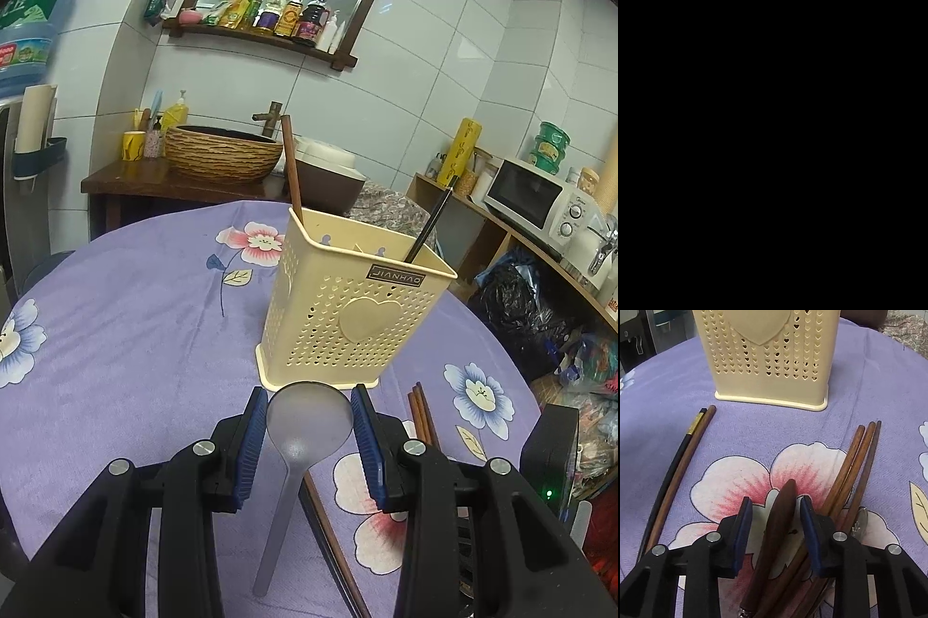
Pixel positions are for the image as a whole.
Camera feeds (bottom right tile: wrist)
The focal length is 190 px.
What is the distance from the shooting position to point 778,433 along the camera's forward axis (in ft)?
0.56

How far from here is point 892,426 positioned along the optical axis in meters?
0.17

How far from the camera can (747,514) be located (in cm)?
10.5

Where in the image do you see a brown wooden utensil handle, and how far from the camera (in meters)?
[776,532], 0.114 meters

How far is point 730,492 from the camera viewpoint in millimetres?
140

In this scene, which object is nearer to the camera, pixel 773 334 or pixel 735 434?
pixel 773 334

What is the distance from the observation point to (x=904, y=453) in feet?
0.50

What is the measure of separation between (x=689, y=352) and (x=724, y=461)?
322 mm

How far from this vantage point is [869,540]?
0.11m

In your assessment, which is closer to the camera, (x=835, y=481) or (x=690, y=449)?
(x=835, y=481)

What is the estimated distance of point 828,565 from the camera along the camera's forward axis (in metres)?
0.07

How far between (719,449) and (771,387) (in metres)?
0.08

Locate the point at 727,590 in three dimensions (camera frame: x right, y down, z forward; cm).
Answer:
(-3.0, 8.2, 9.8)

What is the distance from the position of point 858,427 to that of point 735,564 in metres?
0.16

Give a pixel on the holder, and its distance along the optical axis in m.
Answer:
(770, 334), 0.131 m

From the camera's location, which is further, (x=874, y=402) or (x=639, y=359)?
(x=639, y=359)

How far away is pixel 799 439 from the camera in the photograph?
0.547 feet

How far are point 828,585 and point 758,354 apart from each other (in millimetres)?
193

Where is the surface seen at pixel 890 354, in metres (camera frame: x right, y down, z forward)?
(0.253, -0.234, 0.294)
